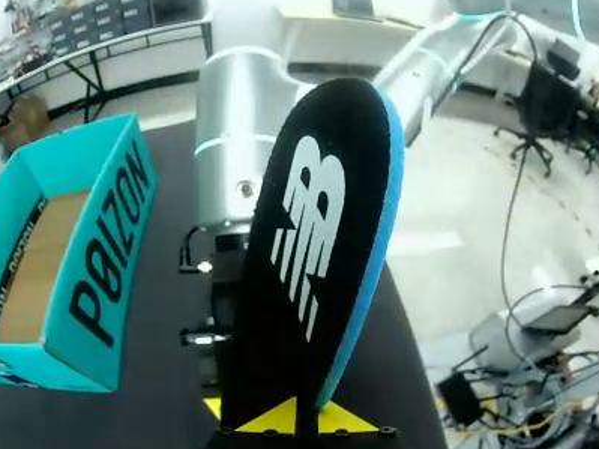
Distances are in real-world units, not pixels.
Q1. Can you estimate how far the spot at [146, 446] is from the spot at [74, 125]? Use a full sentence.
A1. The straight-line distance between the spot at [74, 125] and the spot at [146, 446] is 3115 mm.

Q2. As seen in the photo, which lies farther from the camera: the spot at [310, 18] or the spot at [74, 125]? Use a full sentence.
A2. Of the spot at [310, 18] and the spot at [74, 125], the one farther from the camera is the spot at [74, 125].

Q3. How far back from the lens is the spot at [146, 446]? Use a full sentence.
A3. In this image, the depth of the spot at [146, 446] is roughly 269 mm.

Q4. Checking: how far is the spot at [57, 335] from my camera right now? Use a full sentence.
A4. The camera is separated from the spot at [57, 335] by 223 mm.

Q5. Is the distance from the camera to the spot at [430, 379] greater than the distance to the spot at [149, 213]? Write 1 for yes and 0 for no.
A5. 1

